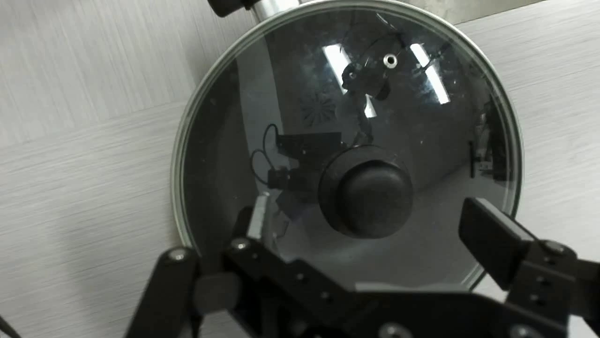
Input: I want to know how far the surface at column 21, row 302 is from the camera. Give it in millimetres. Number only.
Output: 350
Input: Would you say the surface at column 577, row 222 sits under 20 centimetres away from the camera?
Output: No
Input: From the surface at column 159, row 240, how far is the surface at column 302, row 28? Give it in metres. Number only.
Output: 0.254
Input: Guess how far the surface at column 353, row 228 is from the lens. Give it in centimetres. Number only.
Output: 20.1
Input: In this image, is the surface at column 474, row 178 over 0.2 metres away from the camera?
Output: Yes
